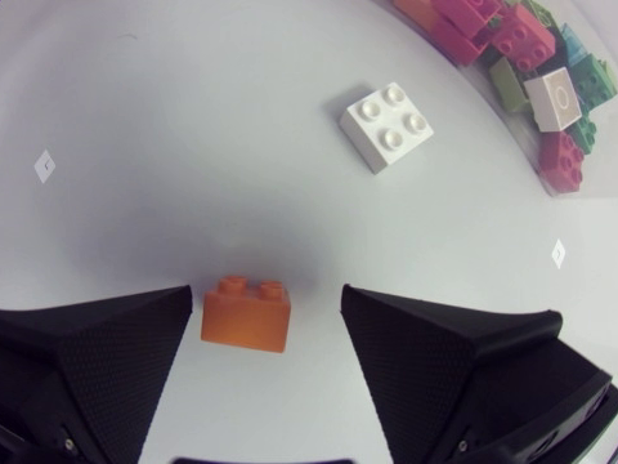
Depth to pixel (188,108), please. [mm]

Its depth is about 132 mm.

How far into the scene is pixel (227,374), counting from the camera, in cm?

12.8 cm or so.

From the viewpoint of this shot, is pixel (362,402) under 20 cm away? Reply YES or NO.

YES.

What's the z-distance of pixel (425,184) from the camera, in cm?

Maybe 14.2 cm.

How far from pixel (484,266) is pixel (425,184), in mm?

Straight line: 59 mm.

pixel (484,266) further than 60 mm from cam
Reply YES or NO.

YES.

